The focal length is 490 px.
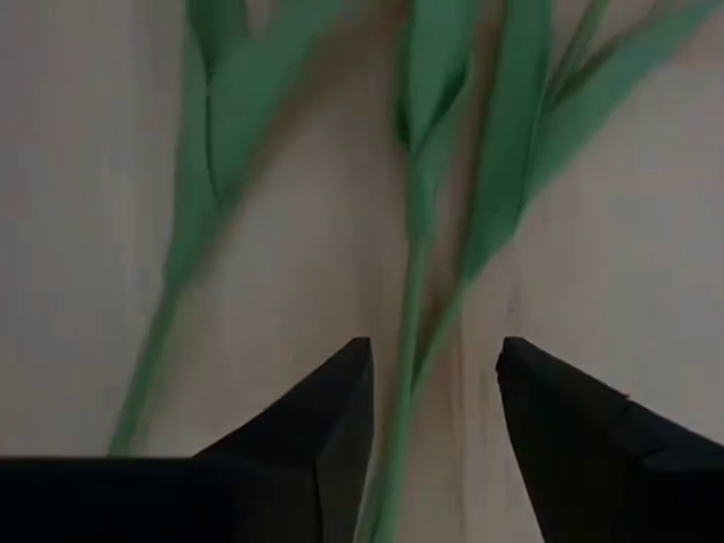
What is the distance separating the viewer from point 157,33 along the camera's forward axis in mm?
138

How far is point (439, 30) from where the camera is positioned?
0.445 ft

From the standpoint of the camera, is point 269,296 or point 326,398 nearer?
point 326,398

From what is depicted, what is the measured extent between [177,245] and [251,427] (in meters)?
0.09

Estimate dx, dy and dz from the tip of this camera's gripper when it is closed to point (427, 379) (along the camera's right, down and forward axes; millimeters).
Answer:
(2, 13, 38)

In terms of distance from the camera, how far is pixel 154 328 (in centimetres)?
14.0

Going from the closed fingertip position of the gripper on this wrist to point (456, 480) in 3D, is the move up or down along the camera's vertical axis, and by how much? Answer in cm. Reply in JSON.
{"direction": "down", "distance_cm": 4.5}

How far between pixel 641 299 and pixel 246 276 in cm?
12.4

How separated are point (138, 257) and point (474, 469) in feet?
0.39

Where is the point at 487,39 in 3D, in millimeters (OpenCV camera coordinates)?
(37, -67, 140)

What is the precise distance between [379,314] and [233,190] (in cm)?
5.4

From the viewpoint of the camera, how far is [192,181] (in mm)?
138

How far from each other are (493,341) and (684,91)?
0.331 ft

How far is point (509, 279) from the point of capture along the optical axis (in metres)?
0.15

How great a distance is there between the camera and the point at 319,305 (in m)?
0.14

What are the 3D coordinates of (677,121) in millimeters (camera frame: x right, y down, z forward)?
(101, -48, 149)

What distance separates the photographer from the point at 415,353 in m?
0.14

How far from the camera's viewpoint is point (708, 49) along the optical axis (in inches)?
5.84

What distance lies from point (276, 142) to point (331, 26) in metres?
0.04

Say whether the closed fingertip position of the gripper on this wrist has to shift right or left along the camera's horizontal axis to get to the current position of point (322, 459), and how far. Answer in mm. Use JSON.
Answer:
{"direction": "left", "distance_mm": 23}

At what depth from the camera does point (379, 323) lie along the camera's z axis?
0.14m

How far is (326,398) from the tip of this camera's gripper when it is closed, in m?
0.04

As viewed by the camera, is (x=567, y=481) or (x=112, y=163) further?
(x=112, y=163)

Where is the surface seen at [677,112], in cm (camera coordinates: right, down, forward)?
(10.1, -5.1, 14.9)

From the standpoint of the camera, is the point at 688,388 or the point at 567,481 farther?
the point at 688,388
